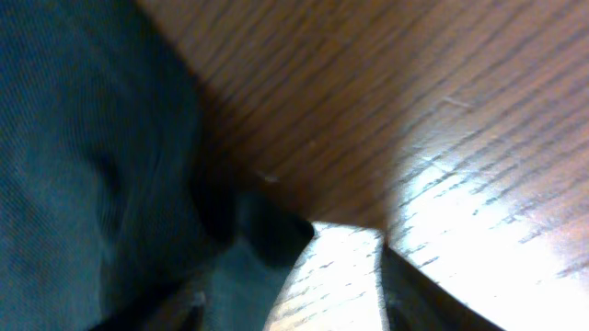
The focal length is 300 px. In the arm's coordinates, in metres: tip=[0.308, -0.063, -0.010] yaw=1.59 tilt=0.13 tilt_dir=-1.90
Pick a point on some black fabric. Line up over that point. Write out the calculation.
Black fabric: pixel (107, 235)
Going straight down, the gripper lands at: (291, 273)
Error right in the image ≈ -0.056 m
Error up in the image ≈ 0.013 m
Image right, in the arm's axes = (cos(yaw), sin(yaw)) = (cos(1.59), sin(1.59)) = (-0.019, 1.000)
Image up, in the arm's axes = (-sin(yaw), cos(yaw)) = (-1.000, -0.019)
Move = error right × image right + error up × image up = -0.056 × (-0.019, 1.000) + 0.013 × (-1.000, -0.019) = (-0.012, -0.056) m
Target = tip + move = (0.308, -0.063) + (-0.012, -0.056) = (0.296, -0.119) m
Distance to move = √((-0.012)² + (-0.056)²) = 0.057 m
Lined up before moving (within 0.02 m)? 0.057 ≥ 0.02, so no
